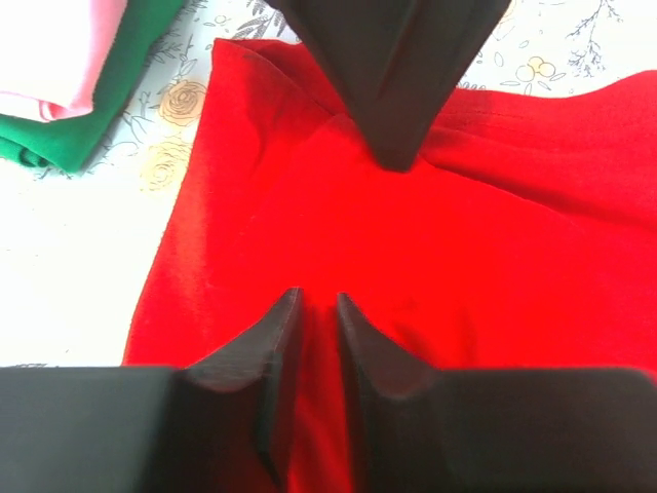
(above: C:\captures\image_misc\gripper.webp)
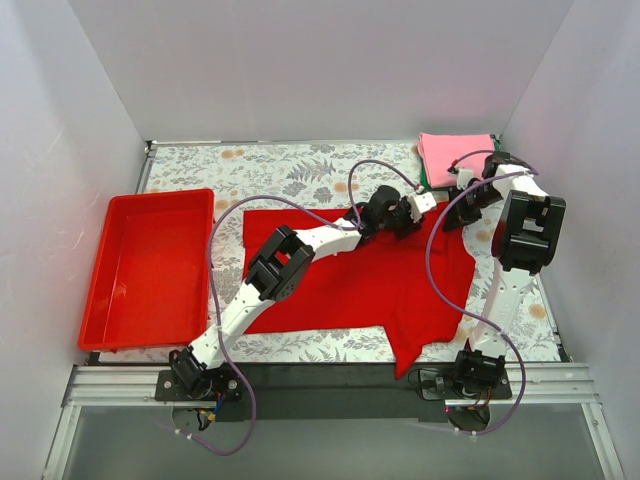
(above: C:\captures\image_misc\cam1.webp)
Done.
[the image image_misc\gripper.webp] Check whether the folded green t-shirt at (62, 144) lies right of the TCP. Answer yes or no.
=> No
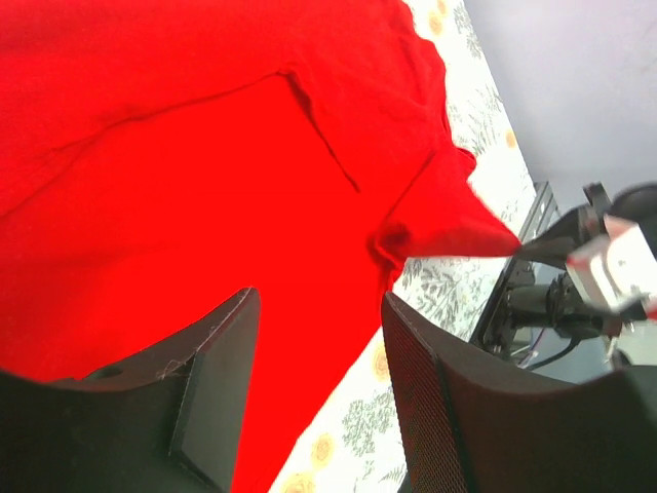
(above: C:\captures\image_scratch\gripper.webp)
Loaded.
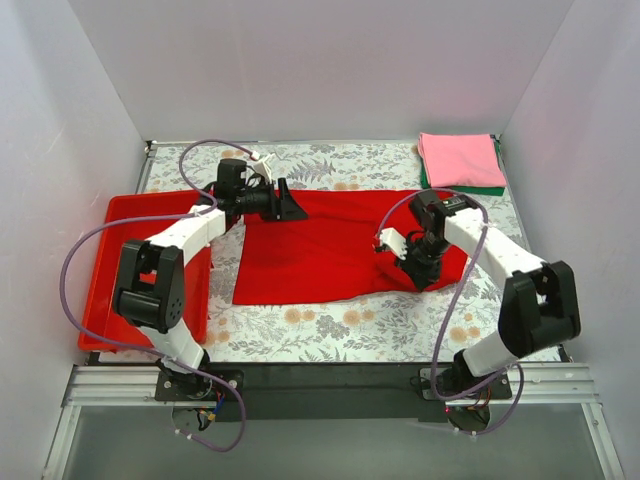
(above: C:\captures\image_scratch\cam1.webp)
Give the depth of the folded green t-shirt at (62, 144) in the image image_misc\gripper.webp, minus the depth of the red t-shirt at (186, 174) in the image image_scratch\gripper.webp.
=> -10.0 centimetres
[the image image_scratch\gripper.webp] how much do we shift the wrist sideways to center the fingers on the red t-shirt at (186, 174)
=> Left by 9.3 centimetres
